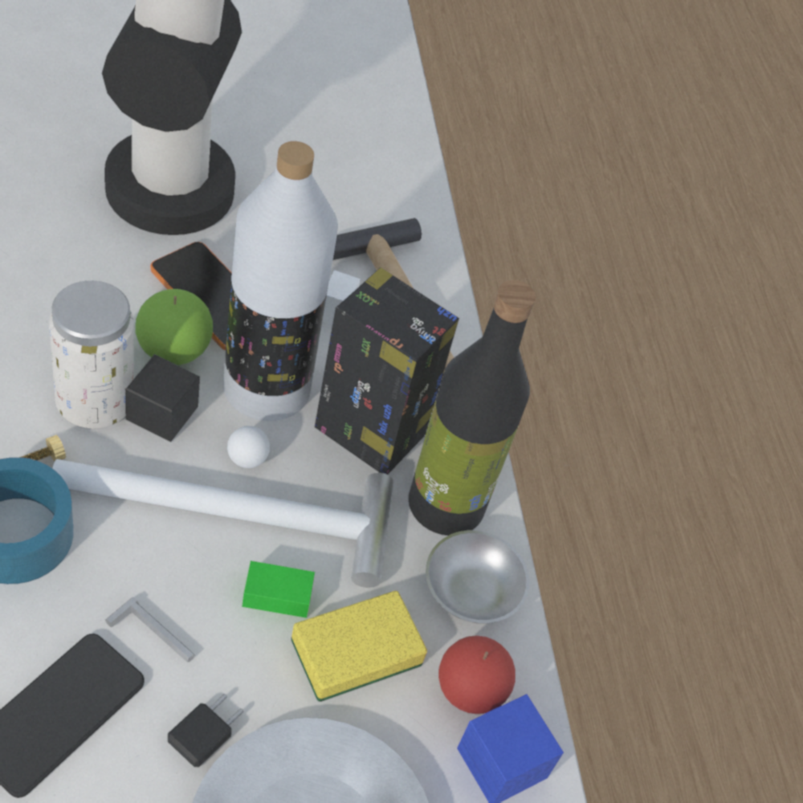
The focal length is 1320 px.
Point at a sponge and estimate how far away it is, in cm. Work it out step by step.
Position in the image: (358, 646)
Endpoints: (302, 664), (415, 624)
Size in the image = sqrt((415 - 302)**2 + (664 - 624)**2) = 120 px
True size ~ 10.5 cm
Depth = focal length * true size / size in the image = 1320 * 10.5 / 120 = 115.5 cm
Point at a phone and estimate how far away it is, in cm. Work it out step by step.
Position in the image: (62, 711)
Endpoints: (29, 684), (83, 742)
Size in the image = sqrt((83 - 29)**2 + (742 - 684)**2) = 79 px
True size ~ 6.8 cm
Depth = focal length * true size / size in the image = 1320 * 6.8 / 79 = 113.6 cm
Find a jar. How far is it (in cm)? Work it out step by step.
Position in the image: (91, 352)
Endpoints: (51, 354), (133, 354)
Size in the image = 133 - 51 = 82 px
True size ~ 7.2 cm
Depth = focal length * true size / size in the image = 1320 * 7.2 / 82 = 115.9 cm
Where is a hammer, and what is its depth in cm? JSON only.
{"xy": [255, 508], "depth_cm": 121.2}
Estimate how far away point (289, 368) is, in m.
1.244
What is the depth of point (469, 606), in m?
1.207
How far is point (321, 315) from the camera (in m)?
1.222
